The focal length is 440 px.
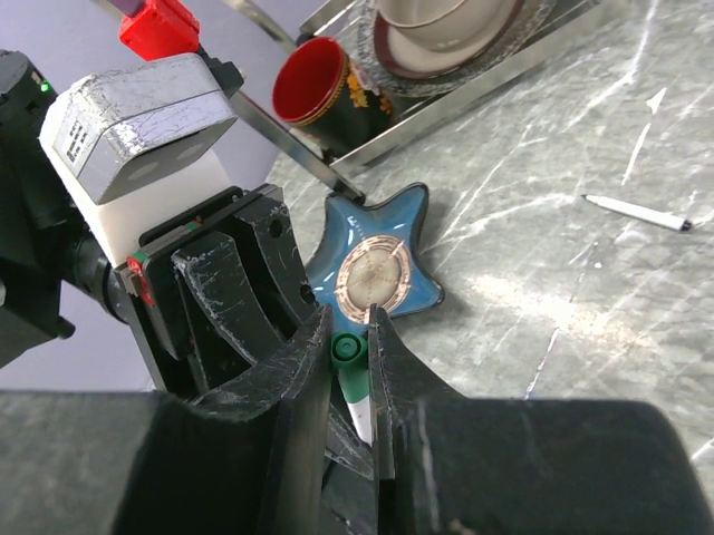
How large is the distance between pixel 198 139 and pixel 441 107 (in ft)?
1.35

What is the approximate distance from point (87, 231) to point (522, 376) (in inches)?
13.40

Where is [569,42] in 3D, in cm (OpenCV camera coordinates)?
(21.2, -23.1, 45.1)

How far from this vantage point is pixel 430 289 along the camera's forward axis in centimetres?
42.8

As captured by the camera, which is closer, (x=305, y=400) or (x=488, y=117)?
(x=305, y=400)

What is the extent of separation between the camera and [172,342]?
0.17 metres

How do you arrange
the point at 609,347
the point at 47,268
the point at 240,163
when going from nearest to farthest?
the point at 47,268
the point at 609,347
the point at 240,163

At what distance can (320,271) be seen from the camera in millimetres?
535

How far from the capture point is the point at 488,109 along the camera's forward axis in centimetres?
49.7

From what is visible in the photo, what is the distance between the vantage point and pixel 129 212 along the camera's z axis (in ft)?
0.50

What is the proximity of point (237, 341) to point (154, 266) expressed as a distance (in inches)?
1.57

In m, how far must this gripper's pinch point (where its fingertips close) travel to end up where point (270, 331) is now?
0.04

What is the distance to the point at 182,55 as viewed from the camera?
0.13 metres

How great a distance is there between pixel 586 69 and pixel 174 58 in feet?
1.46

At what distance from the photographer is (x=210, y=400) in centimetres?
7.4

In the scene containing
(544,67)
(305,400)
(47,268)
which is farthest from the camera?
(544,67)

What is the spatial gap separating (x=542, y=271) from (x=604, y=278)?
51mm

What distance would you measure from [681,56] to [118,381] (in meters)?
0.81

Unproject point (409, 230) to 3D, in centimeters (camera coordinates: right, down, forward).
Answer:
(4.9, -3.9, 48.1)

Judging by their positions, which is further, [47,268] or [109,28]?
[109,28]

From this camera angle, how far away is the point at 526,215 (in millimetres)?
429

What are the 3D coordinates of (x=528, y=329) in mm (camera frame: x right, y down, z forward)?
(146, 57, 392)

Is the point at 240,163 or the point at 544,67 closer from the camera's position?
the point at 544,67

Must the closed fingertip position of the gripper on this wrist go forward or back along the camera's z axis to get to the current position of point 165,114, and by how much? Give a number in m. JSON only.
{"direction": "back", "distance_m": 0.028}

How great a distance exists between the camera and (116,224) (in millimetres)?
149

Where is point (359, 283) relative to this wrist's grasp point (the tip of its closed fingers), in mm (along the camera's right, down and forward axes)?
(-1, 3, 363)

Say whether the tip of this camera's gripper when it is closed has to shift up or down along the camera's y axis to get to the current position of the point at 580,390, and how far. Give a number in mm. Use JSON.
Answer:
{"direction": "down", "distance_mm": 83}
